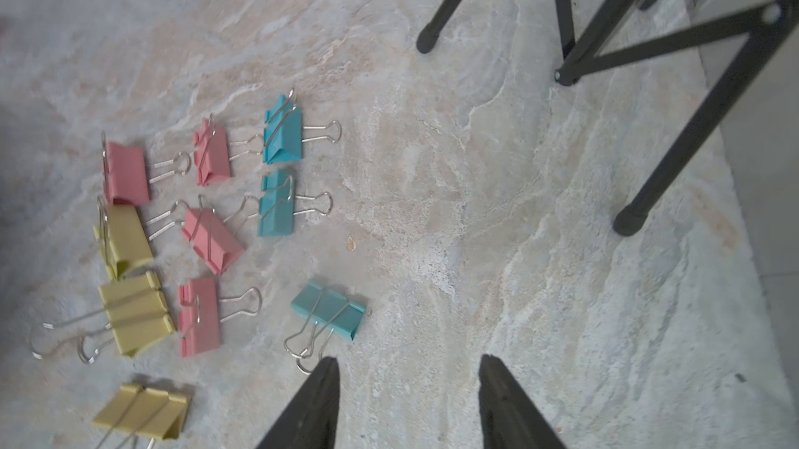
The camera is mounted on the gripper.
### Is the lone teal clip near (327, 316) left or right of the gripper, and by how much? Tell me briefly.
2.4 inches left, approximately.

### How much farther forward along the gripper's axis is the lone teal clip near (327, 316) than the fingertips? Tell me briefly.
That'd be 4.0 inches.

